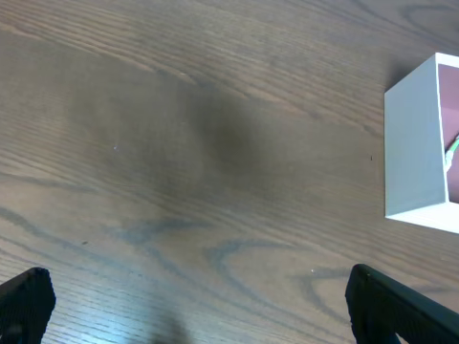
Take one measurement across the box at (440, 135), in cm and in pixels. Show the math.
True size ≈ 21.3 cm
Opposite edges: (440, 53), (440, 228)
Size in the image = 228 − 53 = 175 px
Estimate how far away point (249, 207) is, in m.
0.38
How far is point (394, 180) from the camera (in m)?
0.39
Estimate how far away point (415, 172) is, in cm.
35.6
